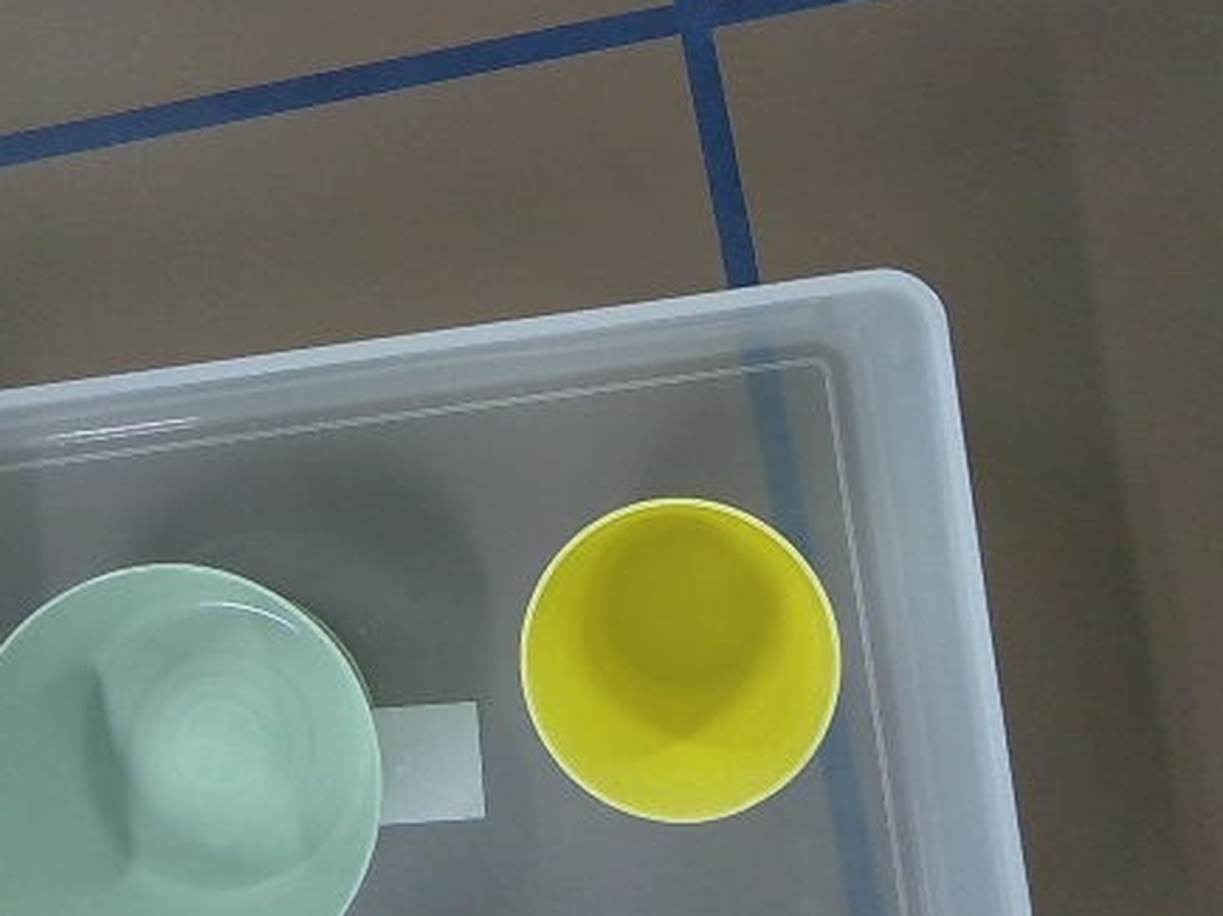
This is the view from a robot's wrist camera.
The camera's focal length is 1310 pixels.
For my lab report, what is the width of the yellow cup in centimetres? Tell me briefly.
7.7 centimetres wide.
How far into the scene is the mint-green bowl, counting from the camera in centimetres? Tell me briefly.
Maybe 39.0 centimetres.
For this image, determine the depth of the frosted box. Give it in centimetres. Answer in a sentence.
I'd estimate 31.7 centimetres.
